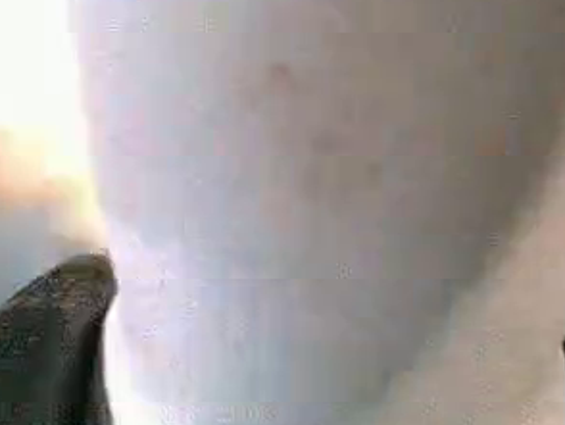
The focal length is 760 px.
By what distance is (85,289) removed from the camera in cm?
8.9

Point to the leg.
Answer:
[337, 141]

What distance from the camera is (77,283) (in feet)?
0.297

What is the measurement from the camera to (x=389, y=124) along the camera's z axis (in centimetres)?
4.6

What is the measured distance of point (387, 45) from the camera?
0.043 metres
